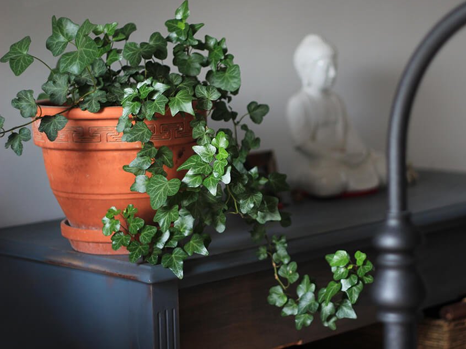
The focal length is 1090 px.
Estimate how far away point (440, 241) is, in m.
1.587
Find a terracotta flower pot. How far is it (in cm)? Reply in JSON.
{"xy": [102, 169], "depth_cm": 127.5}
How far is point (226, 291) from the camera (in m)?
1.308
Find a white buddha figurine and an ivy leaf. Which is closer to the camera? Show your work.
White buddha figurine: at (327, 130), depth ≈ 173.6 cm
Ivy leaf: at (60, 34), depth ≈ 124.1 cm
Depths: 124.1 < 173.6
Closer to the camera: ivy leaf
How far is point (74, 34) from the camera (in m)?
1.235
